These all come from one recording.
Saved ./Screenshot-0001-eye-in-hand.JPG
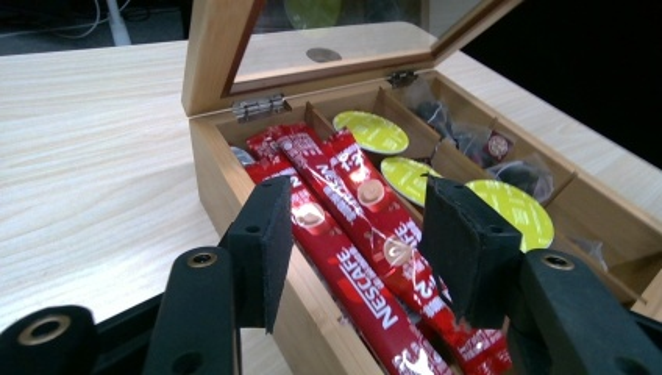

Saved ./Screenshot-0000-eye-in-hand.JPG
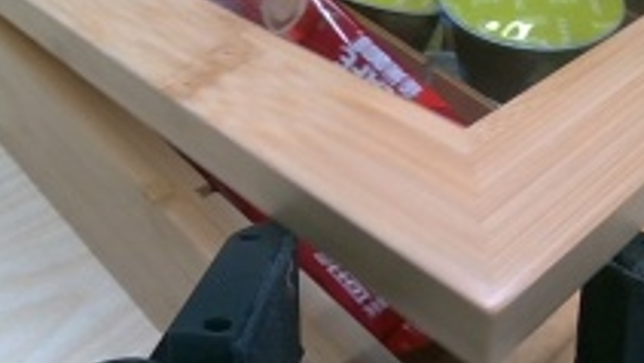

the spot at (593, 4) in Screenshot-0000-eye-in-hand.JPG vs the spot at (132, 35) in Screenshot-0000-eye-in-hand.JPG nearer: The spot at (132, 35) in Screenshot-0000-eye-in-hand.JPG.
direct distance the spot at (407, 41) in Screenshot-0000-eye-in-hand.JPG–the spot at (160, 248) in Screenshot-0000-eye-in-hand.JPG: 0.096 meters.
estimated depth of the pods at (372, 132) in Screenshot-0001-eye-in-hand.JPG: 0.226 meters.
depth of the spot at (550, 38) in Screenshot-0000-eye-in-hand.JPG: 0.177 meters.
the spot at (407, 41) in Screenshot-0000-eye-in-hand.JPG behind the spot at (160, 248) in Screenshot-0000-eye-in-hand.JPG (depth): 0.044 meters.
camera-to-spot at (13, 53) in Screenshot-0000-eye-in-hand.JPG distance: 0.182 meters.
